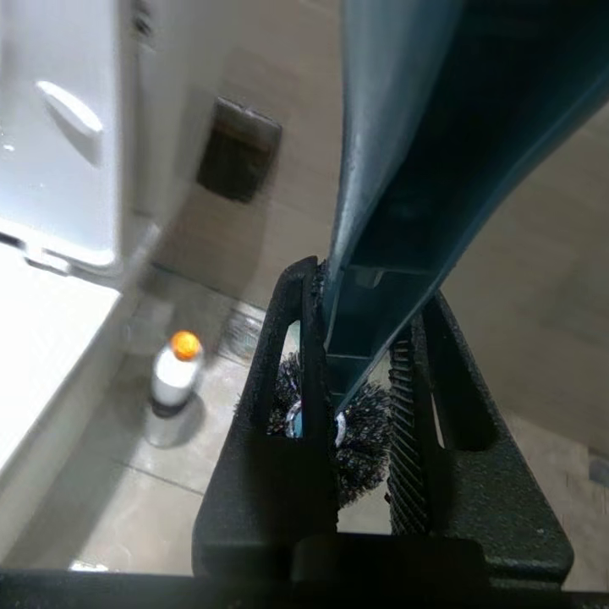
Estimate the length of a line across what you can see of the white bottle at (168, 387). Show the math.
Physical size ≈ 5.4 cm
Endpoints: (150, 382), (191, 394)
Size in the image = √((191 − 150)² + (394 − 382)²) = 43 px
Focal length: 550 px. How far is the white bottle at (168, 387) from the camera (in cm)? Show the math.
Depth = focal length × physical size ÷ size in the image = 550 × 5.4 ÷ 43 = 69.1 cm
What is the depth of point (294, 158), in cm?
75.5
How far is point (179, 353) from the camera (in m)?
0.672
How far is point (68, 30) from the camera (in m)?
0.342
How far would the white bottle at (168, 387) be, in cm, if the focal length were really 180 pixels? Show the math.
Depth = focal length × physical size ÷ size in the image = 180 × 5.4 ÷ 43 = 22.6 cm
